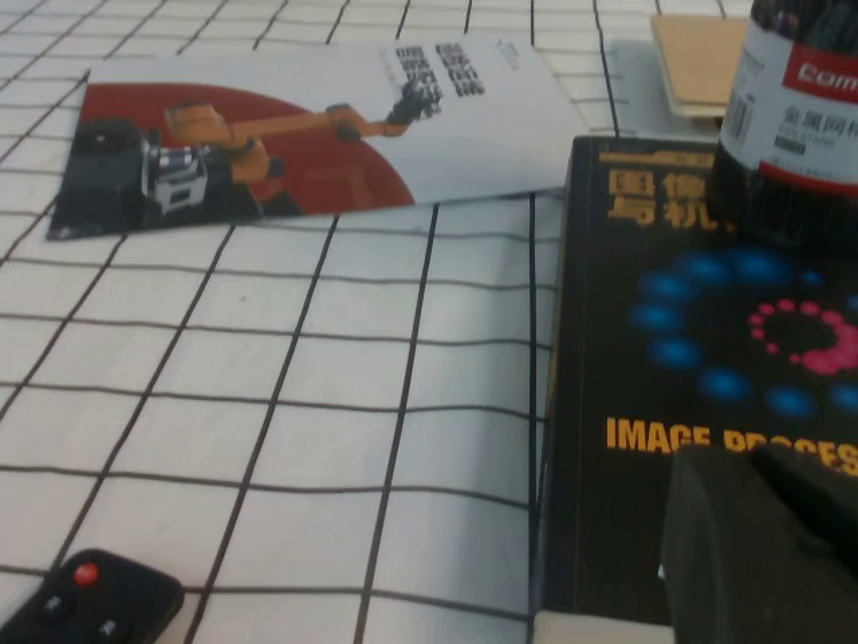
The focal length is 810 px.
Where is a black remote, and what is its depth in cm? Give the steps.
Location: (87, 604)
Edge pixels: (31, 596), (184, 596)
Size in the image = 184 − 31 = 153 px
Physical size ≈ 4.1 cm
Distance = focal length × physical size / size in the image = 810 × 4.1 / 153 = 21.7 cm
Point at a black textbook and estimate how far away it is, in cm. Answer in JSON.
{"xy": [670, 336], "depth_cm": 27.3}
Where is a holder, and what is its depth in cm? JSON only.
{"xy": [798, 95], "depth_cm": 28.2}
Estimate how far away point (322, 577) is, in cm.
23.8
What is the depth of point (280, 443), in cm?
27.8
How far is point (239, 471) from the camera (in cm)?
26.9
